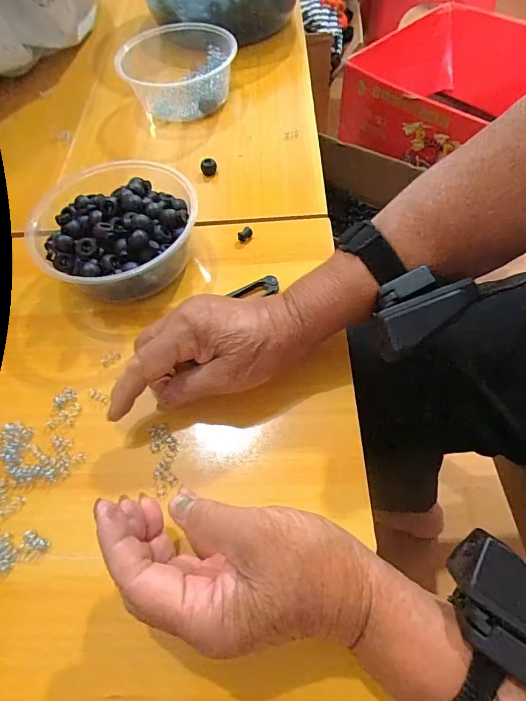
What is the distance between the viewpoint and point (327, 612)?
0.188 meters

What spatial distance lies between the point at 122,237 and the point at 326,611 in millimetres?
299

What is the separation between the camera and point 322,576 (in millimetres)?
190

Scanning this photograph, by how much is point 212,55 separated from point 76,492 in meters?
0.518

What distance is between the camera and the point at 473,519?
2.303 feet

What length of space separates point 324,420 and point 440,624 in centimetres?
13.9

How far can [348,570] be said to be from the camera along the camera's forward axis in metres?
0.195

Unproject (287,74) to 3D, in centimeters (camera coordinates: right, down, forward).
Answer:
(3.3, -37.1, 54.6)

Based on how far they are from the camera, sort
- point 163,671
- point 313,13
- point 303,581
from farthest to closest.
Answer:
point 313,13, point 163,671, point 303,581

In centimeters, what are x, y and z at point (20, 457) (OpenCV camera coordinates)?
(-17.6, 7.8, 29.6)

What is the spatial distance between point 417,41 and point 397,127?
0.289 m

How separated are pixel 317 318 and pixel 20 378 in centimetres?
24.8

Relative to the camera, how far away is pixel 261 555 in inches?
7.46

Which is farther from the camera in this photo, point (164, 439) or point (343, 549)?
point (164, 439)

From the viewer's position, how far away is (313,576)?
188 millimetres

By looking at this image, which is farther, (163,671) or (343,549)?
(163,671)

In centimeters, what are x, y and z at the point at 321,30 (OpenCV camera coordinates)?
(14.9, -81.9, 104.2)

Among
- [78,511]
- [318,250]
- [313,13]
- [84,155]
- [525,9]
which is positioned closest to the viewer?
[78,511]

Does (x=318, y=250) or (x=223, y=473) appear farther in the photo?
(x=318, y=250)

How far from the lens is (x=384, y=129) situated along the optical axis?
2.724 feet

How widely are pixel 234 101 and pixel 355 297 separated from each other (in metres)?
0.384

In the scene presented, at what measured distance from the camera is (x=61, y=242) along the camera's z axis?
1.105 ft

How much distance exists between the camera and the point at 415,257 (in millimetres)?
261
